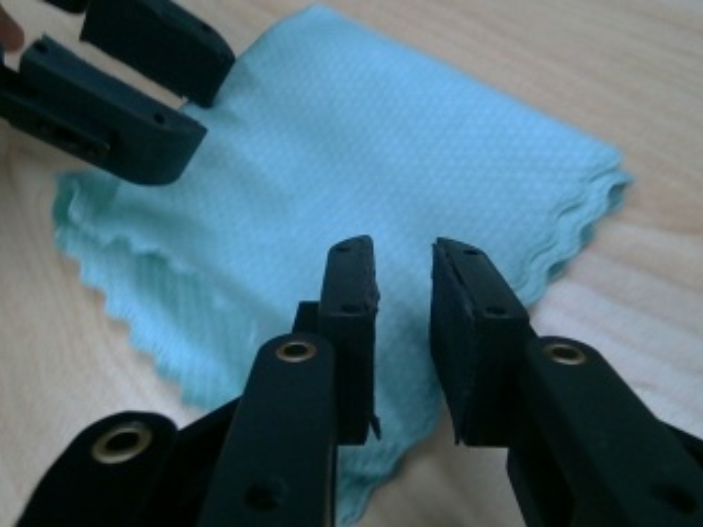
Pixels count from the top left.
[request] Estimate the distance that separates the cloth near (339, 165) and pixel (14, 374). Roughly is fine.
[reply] About 109 millimetres
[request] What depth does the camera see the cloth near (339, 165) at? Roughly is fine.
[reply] About 149 millimetres
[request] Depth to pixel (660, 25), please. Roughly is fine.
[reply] About 161 millimetres
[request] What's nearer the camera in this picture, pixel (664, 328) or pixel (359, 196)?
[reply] Pixel (664, 328)
